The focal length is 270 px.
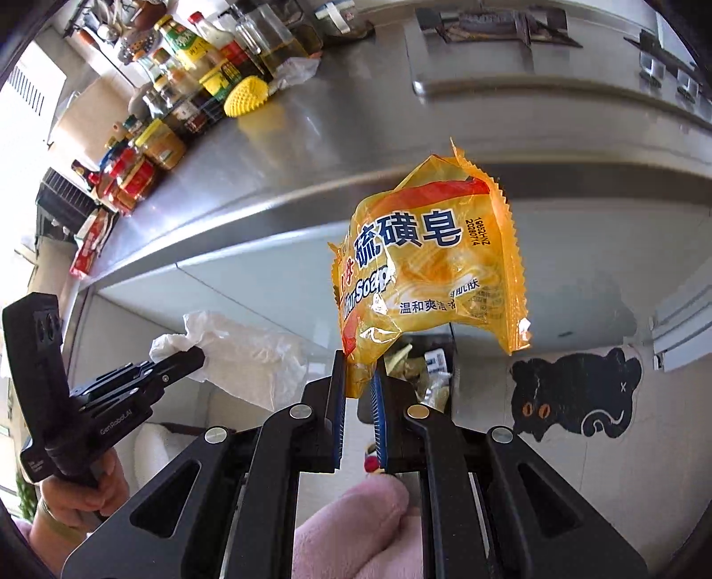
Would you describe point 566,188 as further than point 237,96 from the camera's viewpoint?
No

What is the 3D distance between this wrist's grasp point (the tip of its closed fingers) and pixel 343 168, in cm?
13.2

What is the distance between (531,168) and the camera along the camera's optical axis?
12.5cm

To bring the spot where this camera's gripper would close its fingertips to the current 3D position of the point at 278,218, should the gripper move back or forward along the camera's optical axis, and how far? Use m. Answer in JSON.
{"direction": "forward", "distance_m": 0.076}

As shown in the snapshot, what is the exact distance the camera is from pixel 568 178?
121 millimetres

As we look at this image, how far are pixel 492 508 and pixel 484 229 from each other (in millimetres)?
83

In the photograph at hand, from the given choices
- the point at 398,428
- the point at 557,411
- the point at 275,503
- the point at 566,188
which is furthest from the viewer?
the point at 557,411

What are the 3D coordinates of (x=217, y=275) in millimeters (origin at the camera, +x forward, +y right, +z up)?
(380, -209, 27)

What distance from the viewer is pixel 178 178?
0.36m

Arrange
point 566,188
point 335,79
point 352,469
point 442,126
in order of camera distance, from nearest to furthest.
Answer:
1. point 566,188
2. point 442,126
3. point 335,79
4. point 352,469

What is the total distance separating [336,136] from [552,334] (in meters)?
0.61

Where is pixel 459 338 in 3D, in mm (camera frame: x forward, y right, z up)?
(576, 232, -102)

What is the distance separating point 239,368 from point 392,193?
0.15 meters

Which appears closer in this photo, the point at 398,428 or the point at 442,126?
the point at 398,428

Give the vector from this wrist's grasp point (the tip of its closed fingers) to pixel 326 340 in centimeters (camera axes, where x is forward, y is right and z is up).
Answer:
(58.9, -7.8, -8.9)

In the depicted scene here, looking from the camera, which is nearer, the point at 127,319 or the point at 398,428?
the point at 398,428

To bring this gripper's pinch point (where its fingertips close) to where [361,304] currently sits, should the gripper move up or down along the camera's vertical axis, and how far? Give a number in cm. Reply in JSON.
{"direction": "up", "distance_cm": 3.2}

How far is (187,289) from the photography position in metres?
0.46

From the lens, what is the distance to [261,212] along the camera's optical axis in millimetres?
202

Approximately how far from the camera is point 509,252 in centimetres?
7.7

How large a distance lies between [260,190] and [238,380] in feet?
0.50

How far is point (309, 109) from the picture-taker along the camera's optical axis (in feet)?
0.83

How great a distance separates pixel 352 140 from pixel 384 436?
199mm

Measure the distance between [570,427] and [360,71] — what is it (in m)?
1.03

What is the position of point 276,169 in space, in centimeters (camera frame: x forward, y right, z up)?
(21.5, -6.9, 10.8)

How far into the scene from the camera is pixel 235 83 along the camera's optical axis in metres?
0.35

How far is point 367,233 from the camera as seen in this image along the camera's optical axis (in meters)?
0.10
